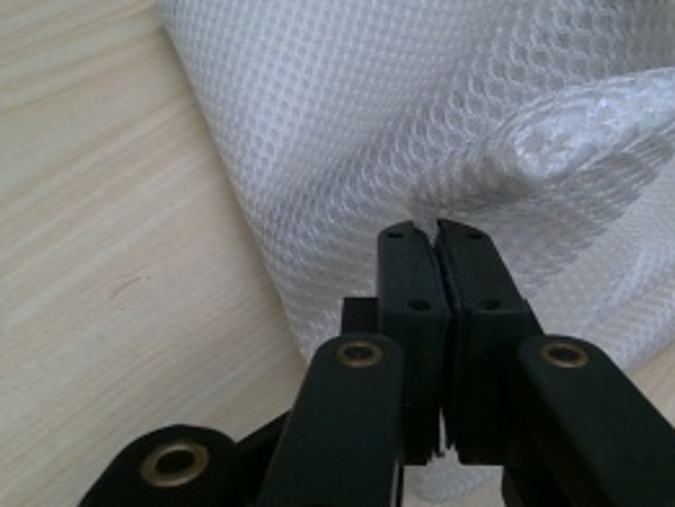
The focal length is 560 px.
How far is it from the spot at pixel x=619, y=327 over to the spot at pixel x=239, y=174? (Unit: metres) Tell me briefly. About 0.130 m, straight-line.
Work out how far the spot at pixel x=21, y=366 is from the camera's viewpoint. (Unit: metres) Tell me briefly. Looks like 0.155 m.
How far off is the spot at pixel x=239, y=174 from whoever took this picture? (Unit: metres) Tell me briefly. It's roughly 0.176 m from the lens.
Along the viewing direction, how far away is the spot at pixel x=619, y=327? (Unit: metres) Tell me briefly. Maybe 0.174 m.
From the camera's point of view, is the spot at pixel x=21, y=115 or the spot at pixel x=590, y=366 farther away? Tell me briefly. The spot at pixel x=21, y=115.
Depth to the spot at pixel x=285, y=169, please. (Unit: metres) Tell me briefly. Estimated at 0.172 m.
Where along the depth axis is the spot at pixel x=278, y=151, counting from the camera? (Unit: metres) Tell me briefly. Around 0.174 m.
